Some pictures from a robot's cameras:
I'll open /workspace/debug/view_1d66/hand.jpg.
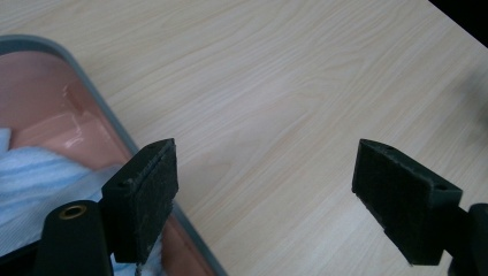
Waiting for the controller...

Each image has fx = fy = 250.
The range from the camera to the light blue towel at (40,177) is 20 centimeters.
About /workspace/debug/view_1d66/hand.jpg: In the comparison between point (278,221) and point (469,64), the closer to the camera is point (278,221).
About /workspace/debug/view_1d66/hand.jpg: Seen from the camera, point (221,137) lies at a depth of 26 centimeters.
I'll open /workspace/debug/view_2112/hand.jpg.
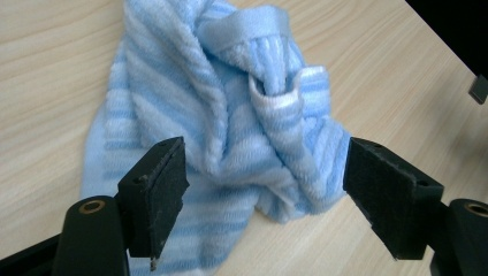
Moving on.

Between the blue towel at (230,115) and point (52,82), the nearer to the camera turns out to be the blue towel at (230,115).
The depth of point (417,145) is 25 centimeters.
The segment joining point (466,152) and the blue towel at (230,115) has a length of 28 centimeters.
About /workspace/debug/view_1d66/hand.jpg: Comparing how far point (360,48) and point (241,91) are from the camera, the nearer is point (241,91).
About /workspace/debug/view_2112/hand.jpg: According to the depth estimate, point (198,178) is 16 centimeters from the camera.
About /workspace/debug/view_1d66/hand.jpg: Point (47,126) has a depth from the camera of 23 centimeters.
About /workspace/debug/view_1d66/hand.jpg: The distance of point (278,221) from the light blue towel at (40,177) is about 20 centimeters.
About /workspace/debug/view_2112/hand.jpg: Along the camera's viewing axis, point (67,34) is 17 centimeters out.
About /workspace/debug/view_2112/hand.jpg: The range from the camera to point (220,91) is 13 centimeters.
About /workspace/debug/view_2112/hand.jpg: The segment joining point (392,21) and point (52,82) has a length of 36 centimeters.
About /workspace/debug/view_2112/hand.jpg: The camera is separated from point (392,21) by 31 centimeters.
